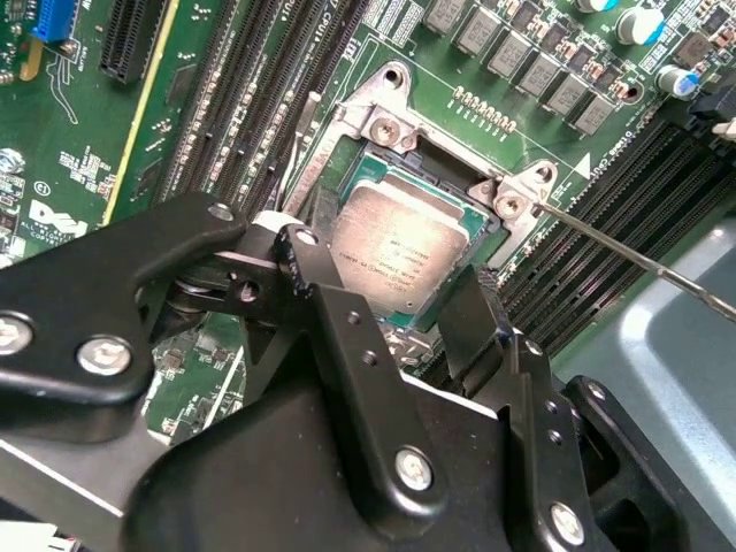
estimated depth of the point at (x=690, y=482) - 12.6 cm.
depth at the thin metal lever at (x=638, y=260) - 10.4 cm.
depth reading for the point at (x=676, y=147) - 13.6 cm.
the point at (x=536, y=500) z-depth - 7.0 cm.
